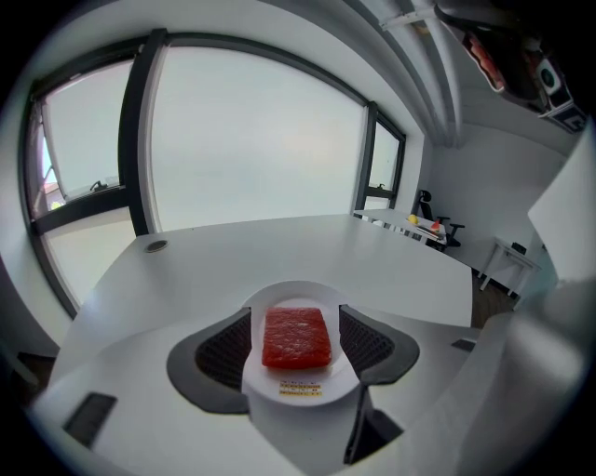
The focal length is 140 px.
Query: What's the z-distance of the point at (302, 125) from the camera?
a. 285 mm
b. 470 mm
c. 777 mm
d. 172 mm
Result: c. 777 mm
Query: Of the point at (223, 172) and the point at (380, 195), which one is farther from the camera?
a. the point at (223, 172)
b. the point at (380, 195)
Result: b. the point at (380, 195)
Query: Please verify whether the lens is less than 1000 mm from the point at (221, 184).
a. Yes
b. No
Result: a. Yes
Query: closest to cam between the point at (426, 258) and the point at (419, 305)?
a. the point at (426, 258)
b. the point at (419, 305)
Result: b. the point at (419, 305)
